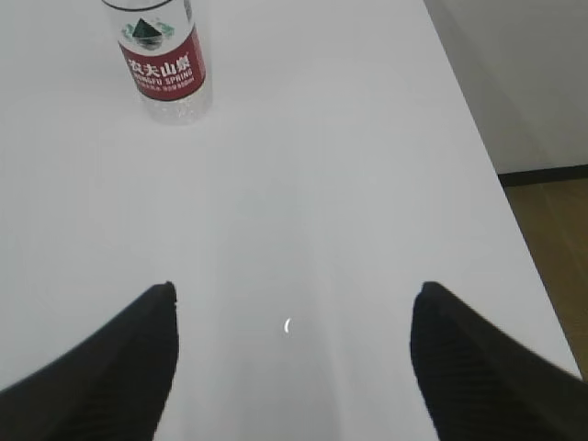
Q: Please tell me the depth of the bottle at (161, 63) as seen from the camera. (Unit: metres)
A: 0.349 m.
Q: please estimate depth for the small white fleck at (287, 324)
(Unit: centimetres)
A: 32.6 cm.
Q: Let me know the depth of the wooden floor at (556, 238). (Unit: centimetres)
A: 124.6 cm.
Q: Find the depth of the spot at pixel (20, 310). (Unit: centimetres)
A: 32.9 cm.
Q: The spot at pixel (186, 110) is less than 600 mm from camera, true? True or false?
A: True.
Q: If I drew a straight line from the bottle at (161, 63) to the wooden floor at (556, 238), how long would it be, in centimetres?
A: 123.0 cm.
